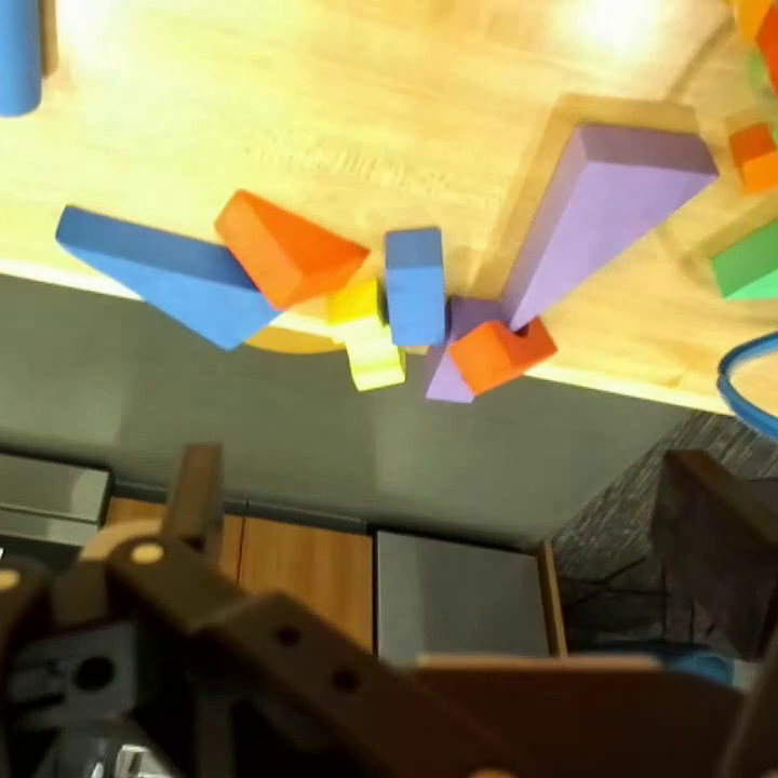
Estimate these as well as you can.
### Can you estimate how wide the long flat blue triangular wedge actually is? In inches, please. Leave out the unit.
2.0

